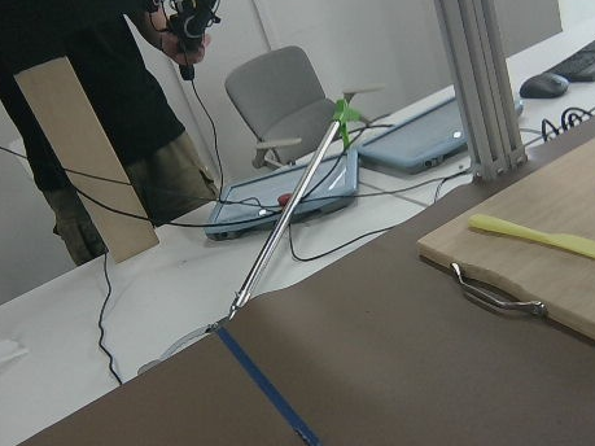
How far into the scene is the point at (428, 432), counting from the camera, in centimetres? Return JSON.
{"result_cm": 42}
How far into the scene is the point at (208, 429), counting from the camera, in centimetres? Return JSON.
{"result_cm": 51}
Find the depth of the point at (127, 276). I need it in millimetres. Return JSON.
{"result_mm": 1125}
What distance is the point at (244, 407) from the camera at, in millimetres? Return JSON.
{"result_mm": 515}
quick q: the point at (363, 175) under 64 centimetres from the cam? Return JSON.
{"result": false}
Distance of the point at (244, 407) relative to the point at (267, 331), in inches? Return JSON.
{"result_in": 4}
